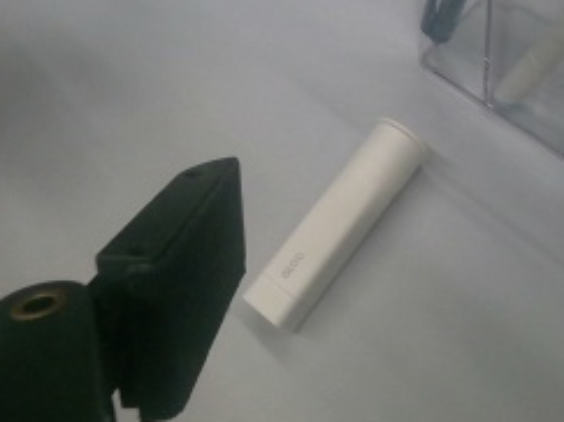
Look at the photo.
The estimated width of the tube is 2.2cm.
The estimated length of the tube is 8.9cm.
